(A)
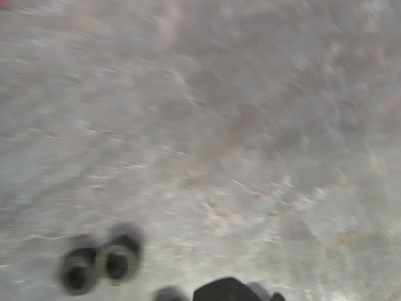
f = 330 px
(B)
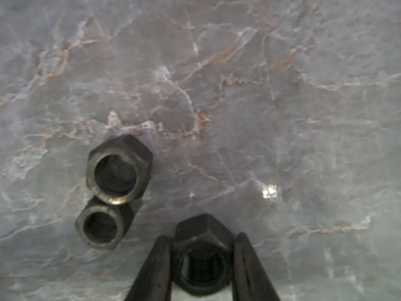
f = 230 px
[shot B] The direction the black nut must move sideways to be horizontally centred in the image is right.
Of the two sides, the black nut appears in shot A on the left.
